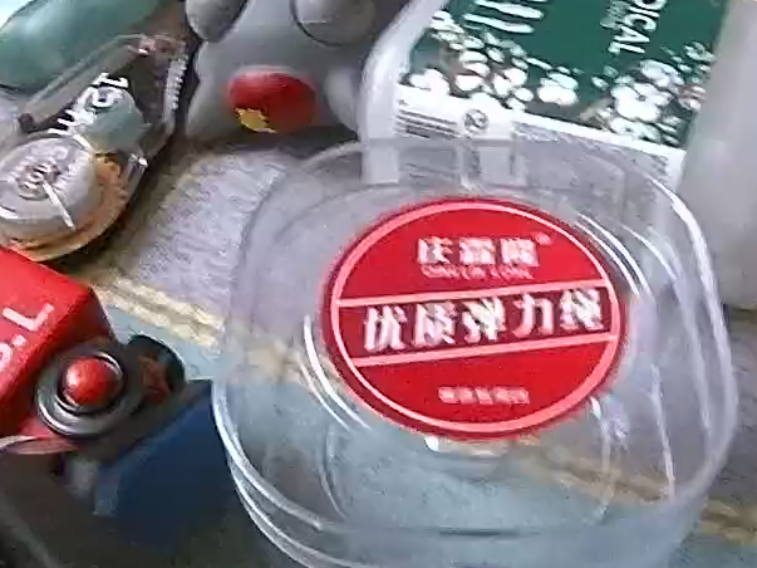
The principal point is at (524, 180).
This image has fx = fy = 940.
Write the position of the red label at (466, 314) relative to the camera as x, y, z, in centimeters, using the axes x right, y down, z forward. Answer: (-0.6, 1.9, 13.3)
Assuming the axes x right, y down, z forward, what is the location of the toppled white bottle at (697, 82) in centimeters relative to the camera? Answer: (3.5, -1.8, 17.0)
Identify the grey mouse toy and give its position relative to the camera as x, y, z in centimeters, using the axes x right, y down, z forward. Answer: (-4.8, -3.4, 19.4)
